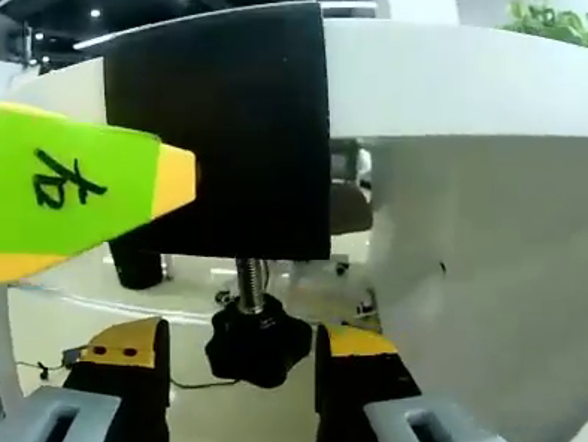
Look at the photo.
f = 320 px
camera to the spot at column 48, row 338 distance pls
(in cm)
I'd say 85.7cm.

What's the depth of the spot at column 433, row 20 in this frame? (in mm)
2397mm or so.

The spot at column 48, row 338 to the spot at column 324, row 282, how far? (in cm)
The distance is about 113.6cm.

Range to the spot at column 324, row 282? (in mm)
The spot at column 324, row 282 sits about 1326mm away.

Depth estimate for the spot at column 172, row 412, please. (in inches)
Its depth is about 27.1in.

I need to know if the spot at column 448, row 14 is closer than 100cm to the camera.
Nope.

